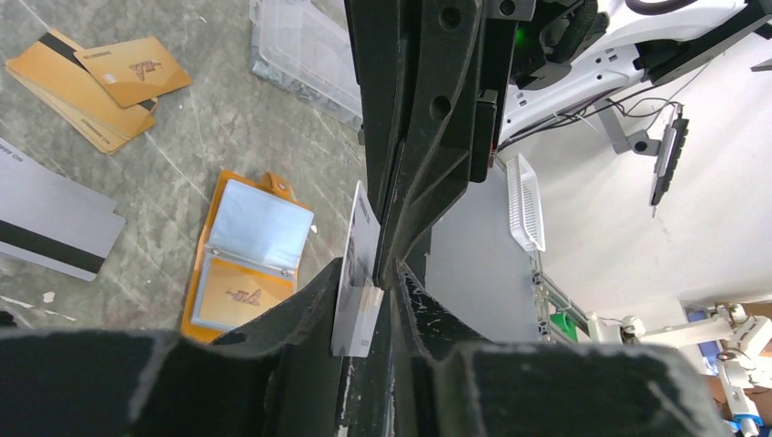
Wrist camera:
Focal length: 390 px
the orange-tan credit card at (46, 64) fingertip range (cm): 32.5
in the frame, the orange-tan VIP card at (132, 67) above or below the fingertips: above
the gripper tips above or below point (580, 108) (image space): below
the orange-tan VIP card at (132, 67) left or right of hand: left
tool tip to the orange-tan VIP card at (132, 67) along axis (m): 0.244
